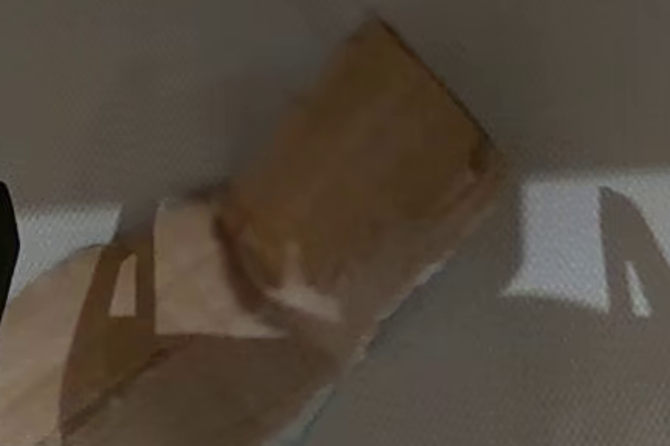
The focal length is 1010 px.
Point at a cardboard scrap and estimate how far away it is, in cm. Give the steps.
Position in the image: (266, 295)
Edges: (160, 203), (332, 387)
Apparent span = sqrt((332 - 160)^2 + (387 - 203)^2) = 252 px
Actual span ≈ 5.2 cm
Depth = focal length * actual span / apparent span = 1010 * 5.2 / 252 = 20.8 cm
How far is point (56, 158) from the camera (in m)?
0.21
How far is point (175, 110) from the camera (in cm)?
21.4
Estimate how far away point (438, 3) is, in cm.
21.8
